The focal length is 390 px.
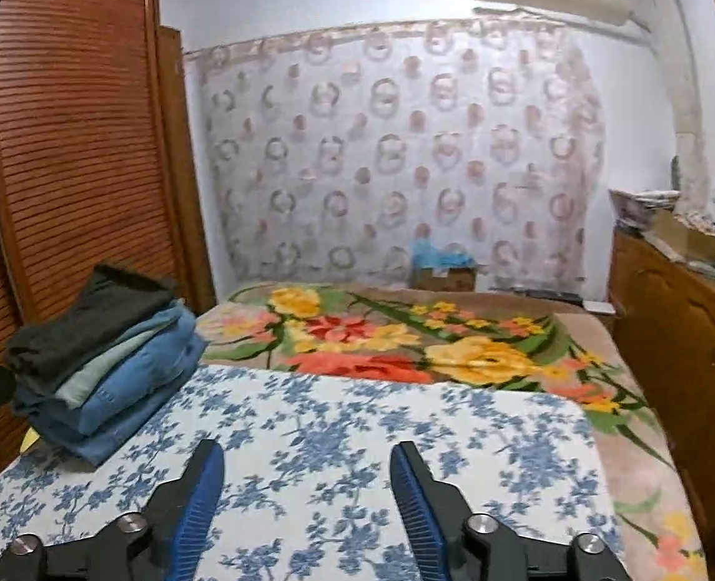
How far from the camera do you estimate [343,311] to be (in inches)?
52.25

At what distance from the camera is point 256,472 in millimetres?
346

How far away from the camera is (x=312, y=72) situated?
1.890 meters

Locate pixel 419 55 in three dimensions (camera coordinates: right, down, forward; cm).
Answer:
(35.5, -122.0, 175.2)

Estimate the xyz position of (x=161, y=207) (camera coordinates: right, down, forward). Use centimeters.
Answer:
(-65.5, -30.7, 121.5)

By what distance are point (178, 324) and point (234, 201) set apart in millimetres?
1905

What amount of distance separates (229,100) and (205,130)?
0.240 m

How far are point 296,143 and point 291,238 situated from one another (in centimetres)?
54.8

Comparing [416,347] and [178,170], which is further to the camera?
[178,170]

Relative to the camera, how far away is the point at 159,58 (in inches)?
43.47

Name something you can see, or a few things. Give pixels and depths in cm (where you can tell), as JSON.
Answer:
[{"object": "blue-flowered white sheet", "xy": [341, 488], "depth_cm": 32.8}, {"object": "bed", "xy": [641, 488]}, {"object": "bright floral blanket", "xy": [435, 338], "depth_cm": 115.0}]

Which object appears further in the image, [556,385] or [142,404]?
[556,385]

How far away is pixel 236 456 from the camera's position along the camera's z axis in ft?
1.202

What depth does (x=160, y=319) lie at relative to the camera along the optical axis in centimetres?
45.7

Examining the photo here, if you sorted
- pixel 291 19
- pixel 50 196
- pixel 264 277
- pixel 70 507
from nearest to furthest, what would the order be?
1. pixel 70 507
2. pixel 50 196
3. pixel 291 19
4. pixel 264 277

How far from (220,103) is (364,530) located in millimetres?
2330

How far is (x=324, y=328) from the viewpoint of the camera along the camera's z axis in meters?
1.209

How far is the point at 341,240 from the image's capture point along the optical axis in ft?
7.095
